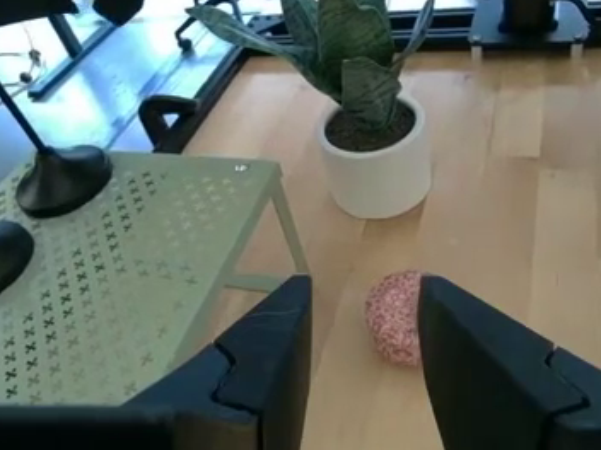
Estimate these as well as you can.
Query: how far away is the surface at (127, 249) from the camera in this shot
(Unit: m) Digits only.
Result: 0.334
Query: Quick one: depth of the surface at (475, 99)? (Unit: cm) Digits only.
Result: 58.6
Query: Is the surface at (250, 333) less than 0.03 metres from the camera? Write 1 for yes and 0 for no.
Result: 0
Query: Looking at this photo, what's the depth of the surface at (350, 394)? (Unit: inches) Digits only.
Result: 15.3
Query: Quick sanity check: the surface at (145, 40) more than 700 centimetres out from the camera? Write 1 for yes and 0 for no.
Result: 0
